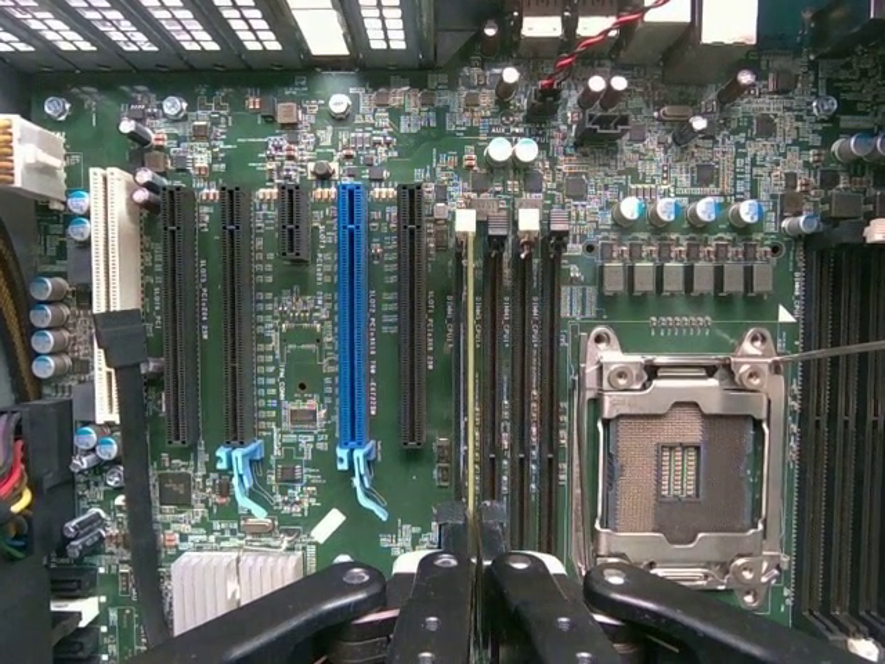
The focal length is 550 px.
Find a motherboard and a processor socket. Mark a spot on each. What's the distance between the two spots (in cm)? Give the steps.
Motherboard: at (306, 347), depth ≈ 19.5 cm
Processor socket: at (685, 472), depth ≈ 19.5 cm
Offset in the image plane ≈ 14.3 cm
Depth offset = 19.5 - 19.5 = 0.0 cm
Distance = √(offset in the image plane² + depth offset²) = √(14.3² + 0.0²) = 14.3 cm
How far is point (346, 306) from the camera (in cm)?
18.6
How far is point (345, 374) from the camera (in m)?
0.188
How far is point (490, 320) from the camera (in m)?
0.192
